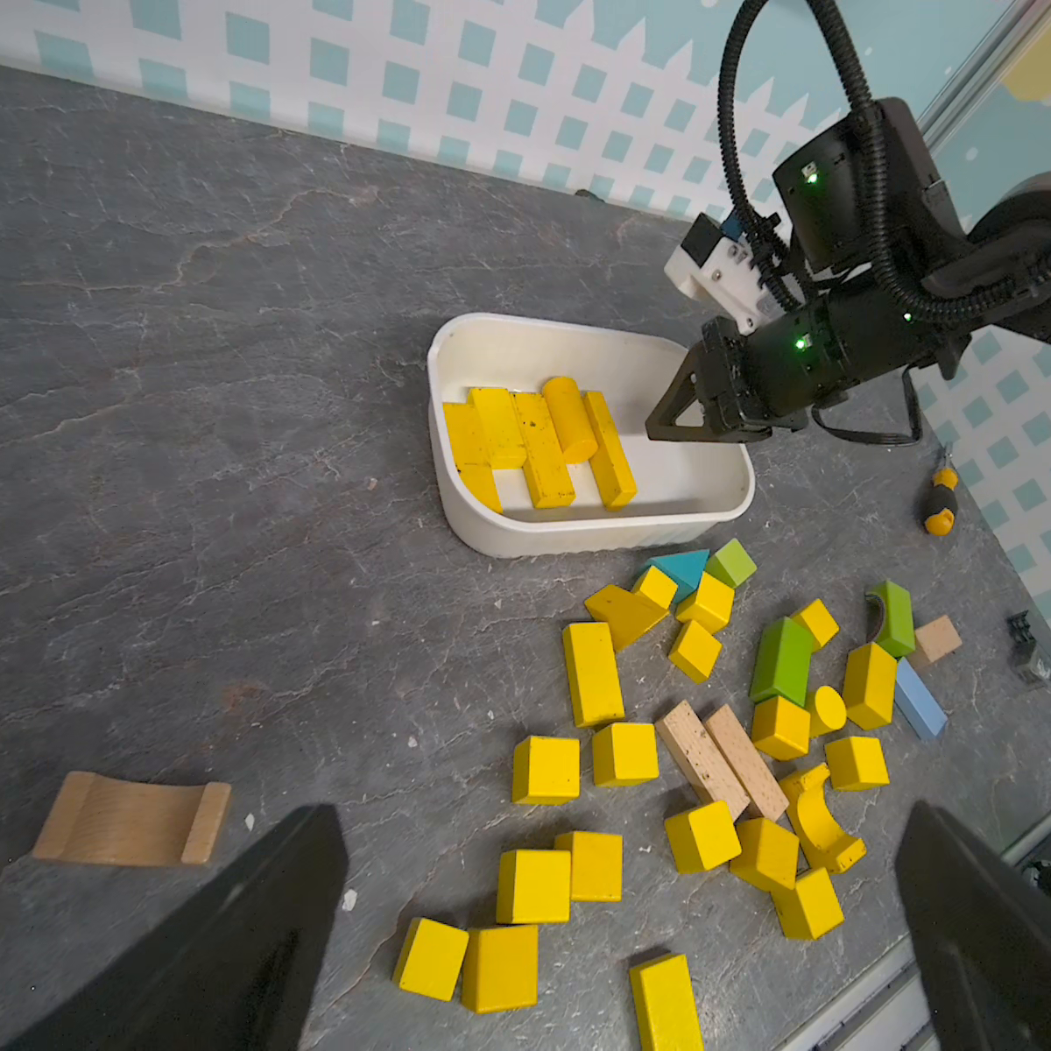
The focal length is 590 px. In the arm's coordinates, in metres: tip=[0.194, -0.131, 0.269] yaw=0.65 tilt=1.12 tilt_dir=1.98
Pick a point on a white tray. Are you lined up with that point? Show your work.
White tray: pixel (488, 348)
Spot straight below the gripper: (378, 904)
Offset right in the image: about 0.000 m
Offset up in the image: about 0.315 m
Image right, in the arm's axes = (cos(yaw), sin(yaw)) = (cos(0.65), sin(0.65)) = (0.796, 0.605)
Image up, in the arm's axes = (-sin(yaw), cos(yaw)) = (-0.605, 0.796)
Move = offset right * image right + offset up * image up = 0.000 * (0.796, 0.605) + 0.315 * (-0.605, 0.796) = (-0.191, 0.251) m
Target = tip + move = (0.194, -0.131) + (-0.191, 0.251) = (0.003, 0.120) m
Length of the move = sqrt((-0.191)^2 + 0.251^2) = 0.315 m
Lined up (within 0.02 m)? 0.315 >= 0.02, so no
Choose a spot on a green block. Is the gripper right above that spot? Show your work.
Green block: pixel (786, 640)
Spot straight below the gripper: (378, 904)
Offset right in the image: about 0.260 m
Offset up in the image: about 0.164 m
Image right, in the arm's axes = (cos(yaw), sin(yaw)) = (cos(0.65), sin(0.65)) = (0.796, 0.605)
Image up, in the arm's axes = (-sin(yaw), cos(yaw)) = (-0.605, 0.796)
Move = offset right * image right + offset up * image up = 0.260 * (0.796, 0.605) + 0.164 * (-0.605, 0.796) = (0.108, 0.288) m
Target = tip + move = (0.194, -0.131) + (0.108, 0.288) = (0.302, 0.157) m
Length of the move = sqrt(0.108^2 + 0.288^2) = 0.308 m
Lined up (within 0.02 m)? 0.308 >= 0.02, so no
